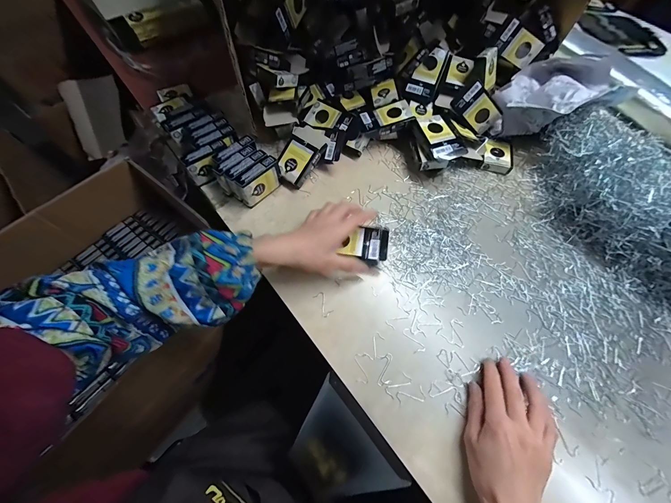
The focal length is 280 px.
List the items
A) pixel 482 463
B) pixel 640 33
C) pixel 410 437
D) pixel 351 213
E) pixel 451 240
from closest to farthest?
pixel 482 463
pixel 410 437
pixel 351 213
pixel 451 240
pixel 640 33

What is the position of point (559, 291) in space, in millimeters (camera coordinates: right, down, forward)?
(329, 59, 416)

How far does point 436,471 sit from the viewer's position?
0.314m

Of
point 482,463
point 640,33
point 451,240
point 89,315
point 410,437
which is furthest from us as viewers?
point 640,33

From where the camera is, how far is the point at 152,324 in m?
0.344

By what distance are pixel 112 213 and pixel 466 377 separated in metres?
0.733

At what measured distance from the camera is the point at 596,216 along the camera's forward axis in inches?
16.41

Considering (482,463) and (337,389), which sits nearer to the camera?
(482,463)

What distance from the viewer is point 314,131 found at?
49.7cm

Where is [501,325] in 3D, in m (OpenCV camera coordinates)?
(0.230, 0.102, 0.392)

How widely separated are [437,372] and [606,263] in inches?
12.59

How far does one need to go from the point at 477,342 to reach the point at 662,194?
1.013 feet

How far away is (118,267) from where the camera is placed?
29.0 centimetres

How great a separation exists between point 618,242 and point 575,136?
18.7 cm

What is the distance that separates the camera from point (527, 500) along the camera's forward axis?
10.57 inches

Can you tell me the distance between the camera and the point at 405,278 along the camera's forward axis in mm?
421

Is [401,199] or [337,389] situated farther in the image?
[401,199]

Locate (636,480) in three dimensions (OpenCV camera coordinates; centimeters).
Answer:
(33.6, 25.5, 31.7)

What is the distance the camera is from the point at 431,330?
388 mm

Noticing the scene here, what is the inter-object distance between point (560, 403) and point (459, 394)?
0.123m

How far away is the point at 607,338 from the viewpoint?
388mm

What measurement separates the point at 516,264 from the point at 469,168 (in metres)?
0.194

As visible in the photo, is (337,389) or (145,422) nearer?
(337,389)
